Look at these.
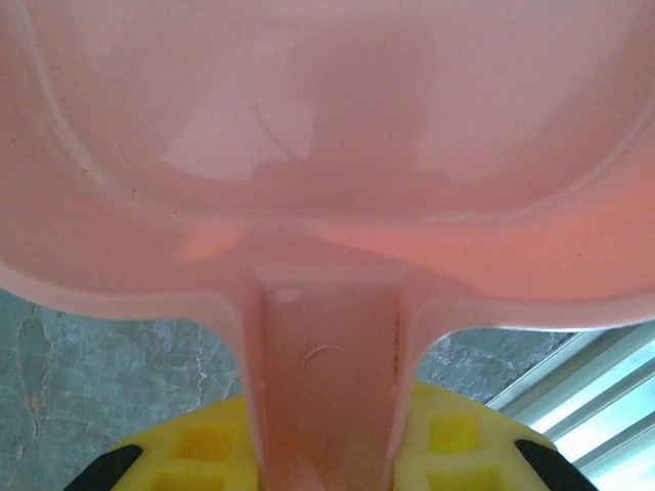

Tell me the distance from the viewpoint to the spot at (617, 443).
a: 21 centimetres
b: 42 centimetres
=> a
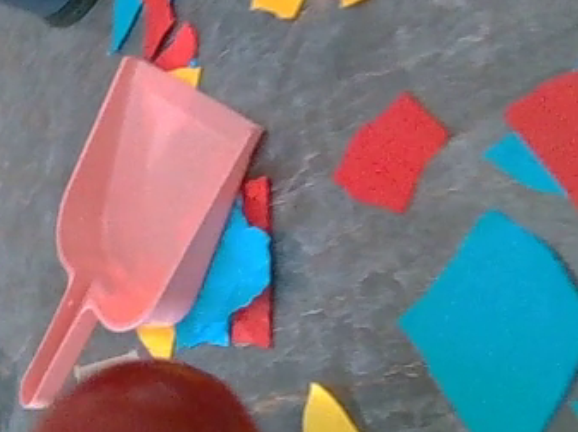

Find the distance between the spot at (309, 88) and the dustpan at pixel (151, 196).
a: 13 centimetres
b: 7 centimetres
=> a
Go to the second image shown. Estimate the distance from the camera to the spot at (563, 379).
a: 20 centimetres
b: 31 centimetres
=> a
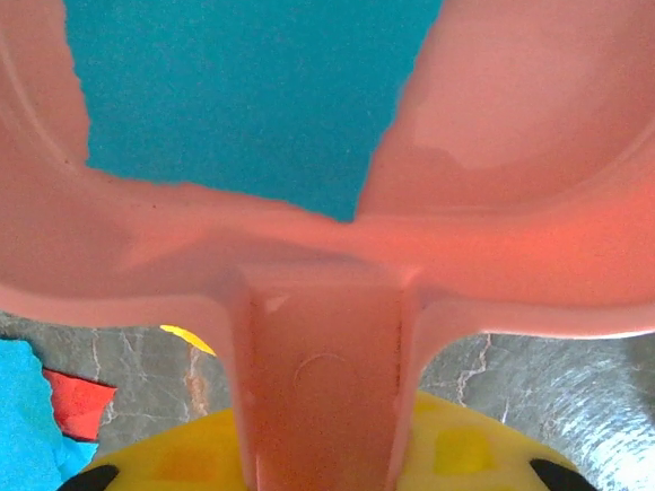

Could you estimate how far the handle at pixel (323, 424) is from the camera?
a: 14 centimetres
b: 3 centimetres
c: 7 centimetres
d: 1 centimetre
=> c
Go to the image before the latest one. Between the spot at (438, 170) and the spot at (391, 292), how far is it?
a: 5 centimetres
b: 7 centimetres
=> a
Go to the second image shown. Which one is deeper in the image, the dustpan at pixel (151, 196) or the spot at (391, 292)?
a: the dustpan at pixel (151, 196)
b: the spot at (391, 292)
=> a
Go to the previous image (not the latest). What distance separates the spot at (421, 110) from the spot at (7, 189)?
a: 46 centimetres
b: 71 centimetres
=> a
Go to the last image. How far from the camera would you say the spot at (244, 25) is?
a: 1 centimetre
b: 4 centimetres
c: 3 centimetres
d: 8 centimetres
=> d
